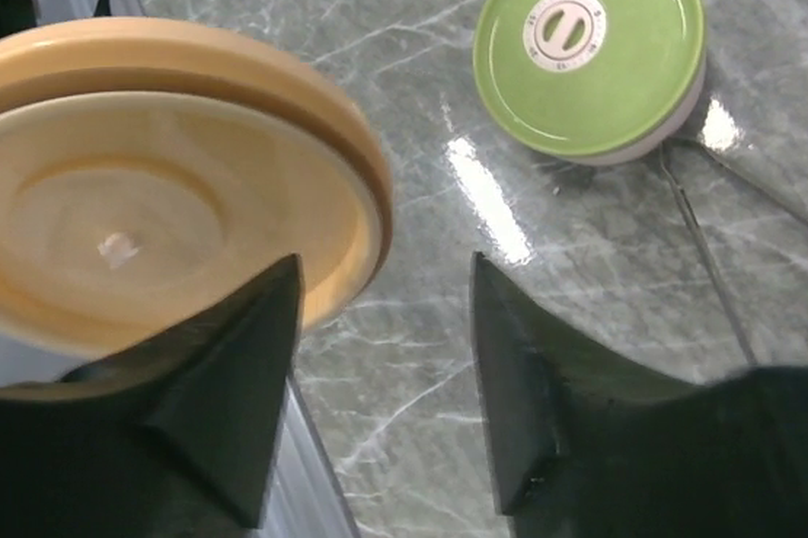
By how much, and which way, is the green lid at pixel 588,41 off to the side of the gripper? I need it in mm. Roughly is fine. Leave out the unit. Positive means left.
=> -98
